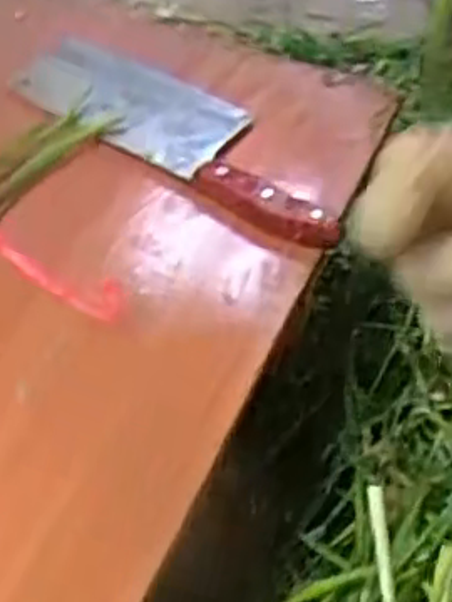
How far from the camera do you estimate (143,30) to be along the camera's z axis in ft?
2.64

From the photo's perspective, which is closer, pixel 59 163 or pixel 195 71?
pixel 59 163

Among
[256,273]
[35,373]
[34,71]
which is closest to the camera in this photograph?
[35,373]

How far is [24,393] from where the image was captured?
0.57 m

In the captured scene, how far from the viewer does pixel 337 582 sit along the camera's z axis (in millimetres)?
627

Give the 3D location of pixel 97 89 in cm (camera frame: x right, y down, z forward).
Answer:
(-10.0, -16.4, 77.1)

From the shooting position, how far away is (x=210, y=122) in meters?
0.74

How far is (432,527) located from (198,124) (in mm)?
345

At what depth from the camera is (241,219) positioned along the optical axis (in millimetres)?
675

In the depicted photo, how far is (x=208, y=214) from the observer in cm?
68.5

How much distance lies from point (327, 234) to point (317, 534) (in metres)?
0.21

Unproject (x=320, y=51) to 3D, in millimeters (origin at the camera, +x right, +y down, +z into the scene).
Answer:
(128, -333, 1329)

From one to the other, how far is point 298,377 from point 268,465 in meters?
0.07

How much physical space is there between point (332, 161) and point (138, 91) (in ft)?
0.59

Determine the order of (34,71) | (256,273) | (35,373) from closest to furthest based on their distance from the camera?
(35,373), (256,273), (34,71)

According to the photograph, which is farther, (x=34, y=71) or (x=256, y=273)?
(x=34, y=71)

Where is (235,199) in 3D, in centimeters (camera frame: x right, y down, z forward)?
(0.6, -6.9, 67.2)

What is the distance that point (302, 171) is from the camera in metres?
0.86

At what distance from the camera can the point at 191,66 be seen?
2.649ft

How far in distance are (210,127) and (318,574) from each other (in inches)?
13.46

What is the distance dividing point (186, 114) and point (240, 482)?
28.2cm

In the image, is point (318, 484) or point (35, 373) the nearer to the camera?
point (35, 373)

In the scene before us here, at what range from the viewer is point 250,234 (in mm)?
678
